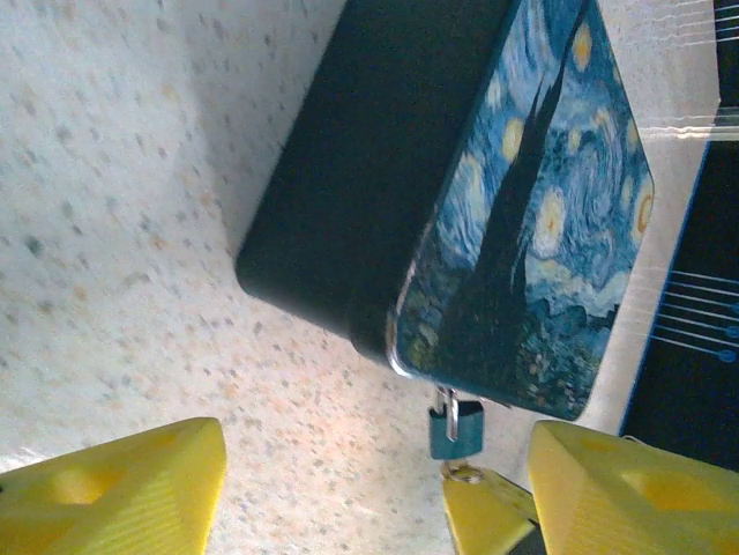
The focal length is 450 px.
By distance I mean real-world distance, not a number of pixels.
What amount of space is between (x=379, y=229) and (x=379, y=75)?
0.170ft

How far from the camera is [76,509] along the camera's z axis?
0.059 m

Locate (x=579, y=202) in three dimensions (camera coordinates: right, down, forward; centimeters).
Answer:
(7.6, -2.7, 16.2)

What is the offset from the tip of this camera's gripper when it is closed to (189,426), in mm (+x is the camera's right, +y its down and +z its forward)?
(-35, -6, -9)

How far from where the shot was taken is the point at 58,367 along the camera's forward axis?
12.1 cm

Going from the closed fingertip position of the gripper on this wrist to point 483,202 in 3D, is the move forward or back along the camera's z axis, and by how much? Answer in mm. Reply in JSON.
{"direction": "forward", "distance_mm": 23}

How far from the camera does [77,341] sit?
12.3cm

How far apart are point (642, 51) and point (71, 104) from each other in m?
0.456

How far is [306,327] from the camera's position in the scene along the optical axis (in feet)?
0.595

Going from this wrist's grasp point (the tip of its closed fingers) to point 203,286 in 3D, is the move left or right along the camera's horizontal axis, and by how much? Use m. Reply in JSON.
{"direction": "left", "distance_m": 0.055}

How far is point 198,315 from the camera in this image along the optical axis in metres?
0.147

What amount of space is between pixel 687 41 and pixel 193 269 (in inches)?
23.55

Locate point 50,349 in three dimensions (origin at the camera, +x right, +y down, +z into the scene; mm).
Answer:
(-85, 19, 119)

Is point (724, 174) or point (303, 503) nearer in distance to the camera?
point (303, 503)

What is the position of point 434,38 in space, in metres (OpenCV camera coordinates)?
(0.018, -0.065, 0.121)

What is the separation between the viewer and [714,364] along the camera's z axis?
2.124 ft

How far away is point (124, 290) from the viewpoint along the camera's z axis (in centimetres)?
12.9

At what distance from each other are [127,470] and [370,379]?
0.154 metres

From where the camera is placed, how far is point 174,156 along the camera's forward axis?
13.1 cm

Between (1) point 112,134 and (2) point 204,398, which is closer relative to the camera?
(1) point 112,134

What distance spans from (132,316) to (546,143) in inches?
5.26

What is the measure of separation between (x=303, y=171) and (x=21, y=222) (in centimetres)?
7.5

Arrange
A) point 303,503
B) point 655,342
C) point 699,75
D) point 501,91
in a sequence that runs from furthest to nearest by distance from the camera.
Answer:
point 655,342
point 699,75
point 303,503
point 501,91

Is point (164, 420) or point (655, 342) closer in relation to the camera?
point (164, 420)

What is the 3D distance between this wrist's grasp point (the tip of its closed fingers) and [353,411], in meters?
0.124

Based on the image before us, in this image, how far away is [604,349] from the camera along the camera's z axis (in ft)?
0.736

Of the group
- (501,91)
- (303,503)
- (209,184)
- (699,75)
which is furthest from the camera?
(699,75)
